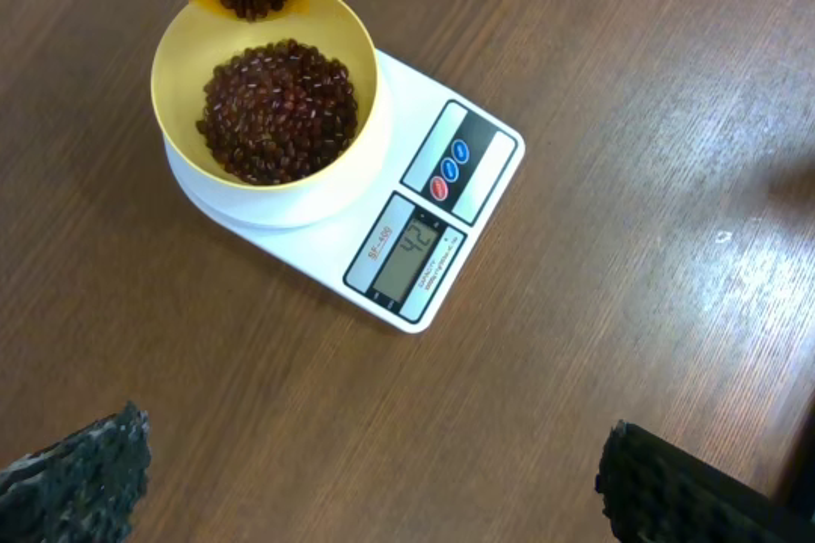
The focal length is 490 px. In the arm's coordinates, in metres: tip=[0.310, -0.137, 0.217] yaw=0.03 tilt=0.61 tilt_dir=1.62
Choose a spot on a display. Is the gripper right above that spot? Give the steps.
Display: at (393, 281)
Where the gripper would land: (385, 376)
Error right in the picture ≈ 0.005 m
Error up in the picture ≈ 0.060 m
Picture right, in the arm's axes = (cos(yaw), sin(yaw)) = (cos(0.03), sin(0.03)) = (1.000, 0.030)
Picture up, in the arm's axes = (-sin(yaw), cos(yaw)) = (-0.030, 1.000)
Move = error right × picture right + error up × picture up = 0.005 × (1.000, 0.030) + 0.060 × (-0.030, 1.000) = (0.003, 0.060) m
New position = tip + move = (0.310, -0.137) + (0.003, 0.060) = (0.313, -0.077) m
Length of the move = √(0.003² + 0.060²) = 0.060 m
Lined up (within 0.02 m)? 0.060 ≥ 0.02, so no
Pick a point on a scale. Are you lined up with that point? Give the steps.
Scale: at (387, 249)
Where the gripper would land: (385, 376)
Error right in the picture ≈ 0.001 m
Error up in the picture ≈ 0.080 m
Picture right, in the arm's axes = (cos(yaw), sin(yaw)) = (cos(0.03), sin(0.03)) = (1.000, 0.030)
Picture up, in the arm's axes = (-sin(yaw), cos(yaw)) = (-0.030, 1.000)
Move = error right × picture right + error up × picture up = 0.001 × (1.000, 0.030) + 0.080 × (-0.030, 1.000) = (-0.001, 0.080) m
New position = tip + move = (0.310, -0.137) + (-0.001, 0.080) = (0.309, -0.057) m
Length of the move = √((-0.001)² + 0.080²) = 0.080 m
Lined up (within 0.02 m)? 0.080 ≥ 0.02, so no
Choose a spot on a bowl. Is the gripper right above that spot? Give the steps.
Bowl: at (209, 36)
Where the gripper would land: (385, 376)
Error right in the picture ≈ -0.102 m
Error up in the picture ≈ 0.194 m
Picture right, in the arm's axes = (cos(yaw), sin(yaw)) = (cos(0.03), sin(0.03)) = (1.000, 0.030)
Picture up, in the arm's axes = (-sin(yaw), cos(yaw)) = (-0.030, 1.000)
Move = error right × picture right + error up × picture up = -0.102 × (1.000, 0.030) + 0.194 × (-0.030, 1.000) = (-0.108, 0.191) m
New position = tip + move = (0.310, -0.137) + (-0.108, 0.191) = (0.202, 0.054) m
Length of the move = √((-0.108)² + 0.191²) = 0.219 m
Lined up (within 0.02 m)? 0.219 ≥ 0.02, so no
